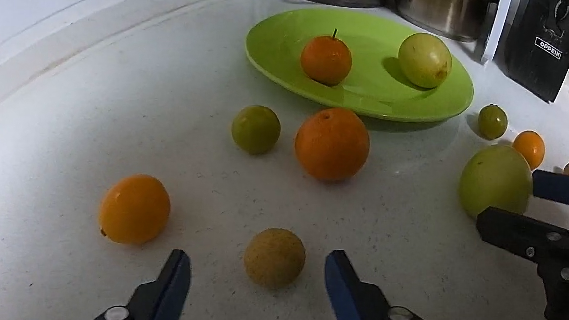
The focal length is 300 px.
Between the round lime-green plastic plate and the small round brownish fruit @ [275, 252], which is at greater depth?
the round lime-green plastic plate
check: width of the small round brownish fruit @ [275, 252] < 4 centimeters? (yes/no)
yes
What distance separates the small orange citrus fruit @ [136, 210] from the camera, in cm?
about 13.1 centimeters
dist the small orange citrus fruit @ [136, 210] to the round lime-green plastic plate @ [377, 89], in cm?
about 20.1 centimeters
